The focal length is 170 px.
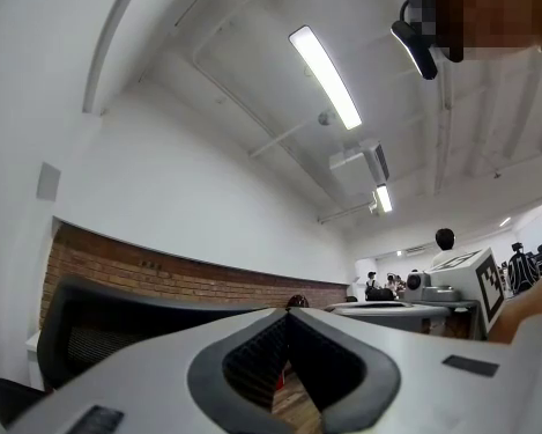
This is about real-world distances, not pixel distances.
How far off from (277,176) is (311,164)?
684 millimetres

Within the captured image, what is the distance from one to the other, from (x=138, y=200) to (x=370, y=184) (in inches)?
126.65

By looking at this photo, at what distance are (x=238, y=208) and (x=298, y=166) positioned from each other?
1.451 m

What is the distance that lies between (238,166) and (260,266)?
1469 mm

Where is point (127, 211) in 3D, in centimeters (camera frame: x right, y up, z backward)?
(-121.7, 5.3, -127.1)

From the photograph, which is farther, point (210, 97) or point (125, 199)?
point (210, 97)

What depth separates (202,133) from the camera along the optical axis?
82.73 inches

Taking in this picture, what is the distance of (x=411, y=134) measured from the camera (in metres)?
2.425

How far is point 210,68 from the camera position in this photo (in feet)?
5.749

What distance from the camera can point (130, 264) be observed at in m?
1.251

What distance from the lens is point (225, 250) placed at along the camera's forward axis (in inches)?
77.41

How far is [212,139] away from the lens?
220.8cm

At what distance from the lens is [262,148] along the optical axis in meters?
2.585

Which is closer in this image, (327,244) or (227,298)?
(227,298)

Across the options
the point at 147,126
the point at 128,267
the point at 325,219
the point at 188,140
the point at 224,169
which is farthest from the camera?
the point at 325,219

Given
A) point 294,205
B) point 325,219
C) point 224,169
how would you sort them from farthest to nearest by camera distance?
point 325,219
point 294,205
point 224,169

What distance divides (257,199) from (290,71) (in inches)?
71.62

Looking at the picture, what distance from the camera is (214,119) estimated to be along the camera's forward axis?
2.245 m

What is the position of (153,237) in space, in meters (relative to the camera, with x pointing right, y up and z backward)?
(-1.051, -0.180, -1.405)

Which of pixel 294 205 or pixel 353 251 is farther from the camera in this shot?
pixel 353 251

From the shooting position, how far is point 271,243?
8.450ft

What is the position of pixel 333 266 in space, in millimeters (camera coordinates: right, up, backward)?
(1526, -1232, -4011)

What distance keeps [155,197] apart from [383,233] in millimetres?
5204
